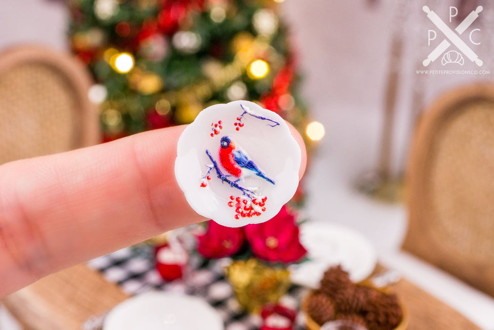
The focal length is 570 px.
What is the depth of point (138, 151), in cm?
11.5
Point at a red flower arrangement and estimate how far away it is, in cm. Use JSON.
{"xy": [258, 239], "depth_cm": 13.6}
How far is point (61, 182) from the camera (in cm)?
11.7
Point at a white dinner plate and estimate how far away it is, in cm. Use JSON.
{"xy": [333, 253], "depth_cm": 16.5}
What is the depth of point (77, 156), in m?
0.117
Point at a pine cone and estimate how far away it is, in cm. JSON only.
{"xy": [350, 300], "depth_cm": 13.0}
